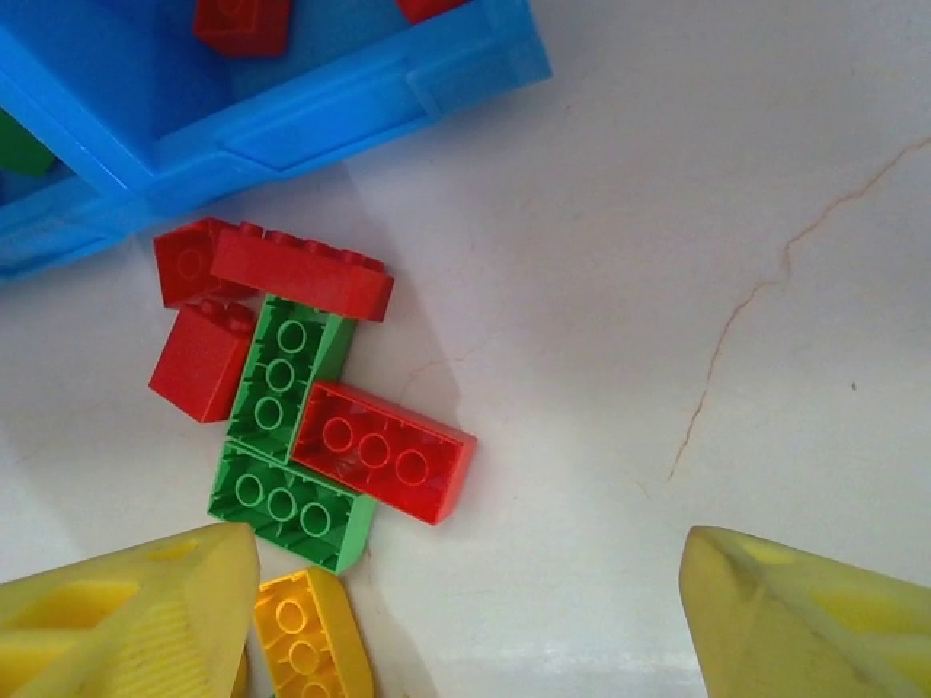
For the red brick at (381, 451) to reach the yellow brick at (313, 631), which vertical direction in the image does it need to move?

down

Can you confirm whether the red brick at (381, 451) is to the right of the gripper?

No.

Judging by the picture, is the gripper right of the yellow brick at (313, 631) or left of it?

right

